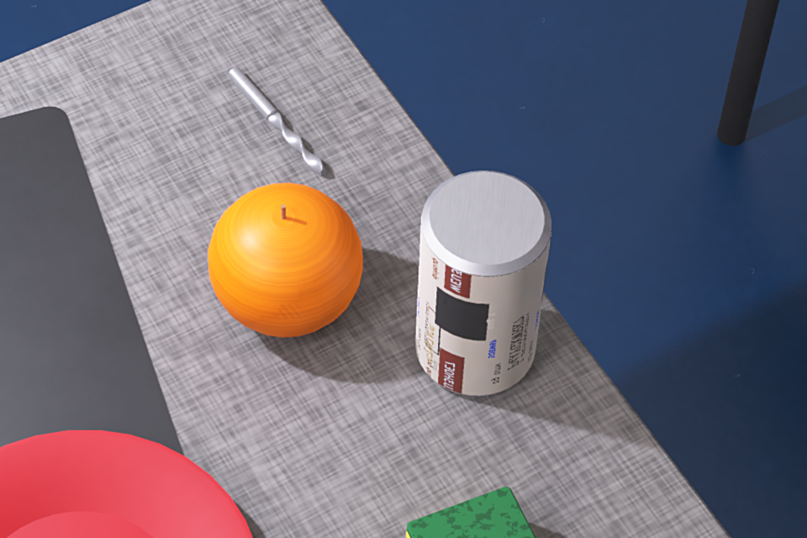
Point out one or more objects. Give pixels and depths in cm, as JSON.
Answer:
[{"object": "can", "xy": [481, 282], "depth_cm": 103.5}]

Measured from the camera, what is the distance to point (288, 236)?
1.093 metres

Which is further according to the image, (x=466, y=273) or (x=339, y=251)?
(x=339, y=251)

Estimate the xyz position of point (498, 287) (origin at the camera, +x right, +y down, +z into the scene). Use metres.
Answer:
(0.047, 0.009, 1.039)

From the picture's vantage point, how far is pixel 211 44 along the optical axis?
1269 millimetres

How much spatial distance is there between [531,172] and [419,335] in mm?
884

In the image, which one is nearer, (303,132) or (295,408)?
(295,408)

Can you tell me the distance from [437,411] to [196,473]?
13.7cm

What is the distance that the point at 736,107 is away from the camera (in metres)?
1.962

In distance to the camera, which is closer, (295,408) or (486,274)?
(486,274)

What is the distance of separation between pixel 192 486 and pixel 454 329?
15.8 cm

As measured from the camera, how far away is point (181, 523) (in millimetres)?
1068

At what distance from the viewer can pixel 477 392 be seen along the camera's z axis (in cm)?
112.0

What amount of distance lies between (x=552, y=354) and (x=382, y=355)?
94 mm

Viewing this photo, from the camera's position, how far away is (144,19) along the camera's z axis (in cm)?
127.9

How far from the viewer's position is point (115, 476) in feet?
3.548

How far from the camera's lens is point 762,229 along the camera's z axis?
1.952m

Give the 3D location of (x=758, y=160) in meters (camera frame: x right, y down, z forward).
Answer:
(0.342, -0.104, 1.999)
